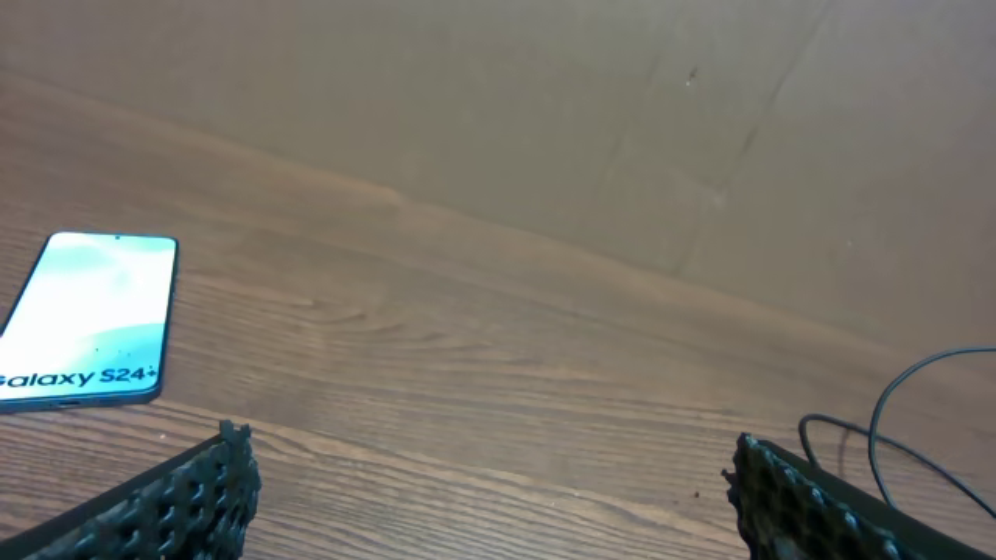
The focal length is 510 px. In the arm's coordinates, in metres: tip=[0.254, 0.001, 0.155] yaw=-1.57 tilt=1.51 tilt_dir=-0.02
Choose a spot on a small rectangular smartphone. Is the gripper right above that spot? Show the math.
Small rectangular smartphone: at (87, 319)
Going straight down, the gripper lands: below the image
Offset right in the image ~ -0.197 m
Offset up in the image ~ 0.174 m
Image right, in the arm's axes = (cos(yaw), sin(yaw)) = (cos(-1.57), sin(-1.57)) = (0.001, -1.000)
Image up, in the arm's axes = (-sin(yaw), cos(yaw)) = (1.000, 0.001)
Move = offset right * image right + offset up * image up = -0.197 * (0.001, -1.000) + 0.174 * (1.000, 0.001) = (0.174, 0.197) m
Target = tip + move = (0.254, 0.001) + (0.174, 0.197) = (0.428, 0.198) m
Distance to move = sqrt(0.174**2 + 0.197**2) = 0.263 m
Lined up (within 0.02 m)? 0.263 >= 0.02, so no
